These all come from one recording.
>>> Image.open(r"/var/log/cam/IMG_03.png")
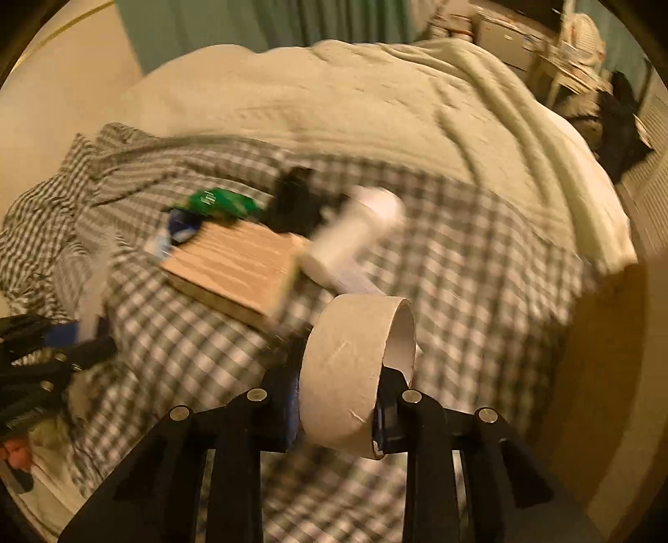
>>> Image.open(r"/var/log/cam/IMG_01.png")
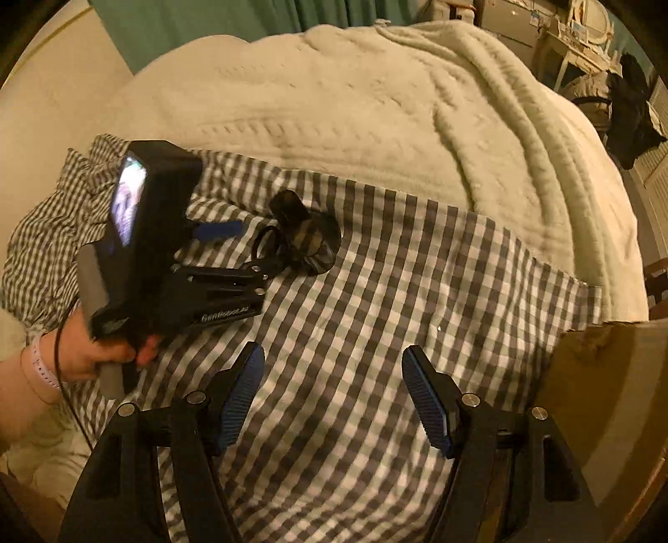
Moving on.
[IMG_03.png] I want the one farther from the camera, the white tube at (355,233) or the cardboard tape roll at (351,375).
white tube
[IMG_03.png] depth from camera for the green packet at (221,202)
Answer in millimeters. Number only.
198
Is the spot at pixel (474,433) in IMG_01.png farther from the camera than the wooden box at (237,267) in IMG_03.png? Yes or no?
no
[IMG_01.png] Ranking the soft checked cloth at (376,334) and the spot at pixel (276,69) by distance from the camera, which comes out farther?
spot at pixel (276,69)
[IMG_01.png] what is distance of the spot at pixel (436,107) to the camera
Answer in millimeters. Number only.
257
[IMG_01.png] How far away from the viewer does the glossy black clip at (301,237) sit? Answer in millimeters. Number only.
212
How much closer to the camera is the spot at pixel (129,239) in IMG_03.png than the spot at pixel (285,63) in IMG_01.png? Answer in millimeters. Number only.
103
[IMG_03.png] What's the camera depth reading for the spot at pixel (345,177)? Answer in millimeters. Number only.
232
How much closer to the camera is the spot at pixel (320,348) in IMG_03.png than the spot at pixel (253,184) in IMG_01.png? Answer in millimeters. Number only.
174
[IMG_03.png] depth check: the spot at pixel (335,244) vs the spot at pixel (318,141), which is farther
spot at pixel (318,141)
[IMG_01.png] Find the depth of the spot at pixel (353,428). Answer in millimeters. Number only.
170
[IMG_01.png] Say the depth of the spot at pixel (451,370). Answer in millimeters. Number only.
189
